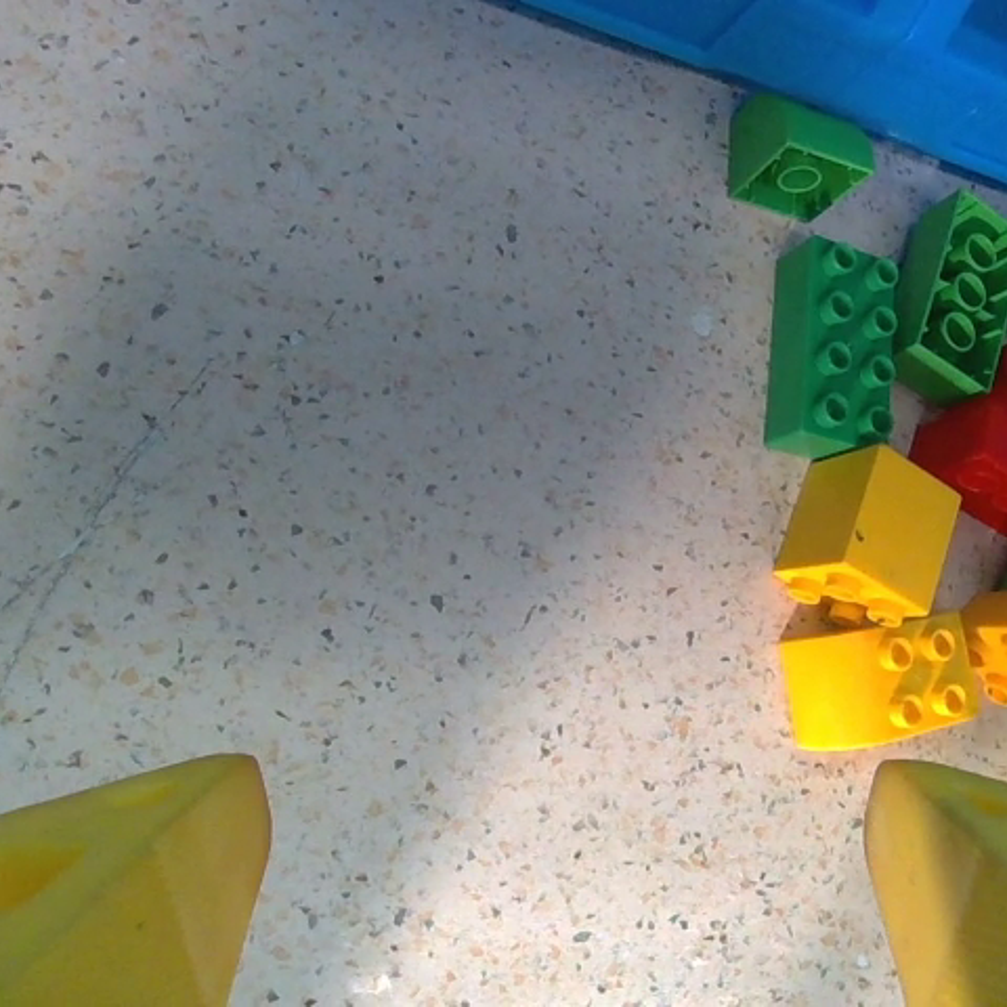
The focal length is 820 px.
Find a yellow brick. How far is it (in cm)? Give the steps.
Pixel: (873, 519)
Edge pixels: (841, 621), (897, 454)
Apparent size = sqrt((897 - 841)^2 + (621 - 454)^2) = 176 px
Real size: about 5.1 cm
Distance from the camera = focal length * real size / apparent size = 820 * 5.1 / 176 = 23.8 cm
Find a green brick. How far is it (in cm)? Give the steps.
Pixel: (798, 158)
Edge pixels: (730, 138), (859, 181)
Apparent size = sqrt((859 - 730)^2 + (181 - 138)^2) = 136 px
Real size: about 4.3 cm
Distance from the camera = focal length * real size / apparent size = 820 * 4.3 / 136 = 25.9 cm
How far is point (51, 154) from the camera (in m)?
0.191
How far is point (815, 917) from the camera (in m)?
0.231
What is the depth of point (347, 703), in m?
0.195
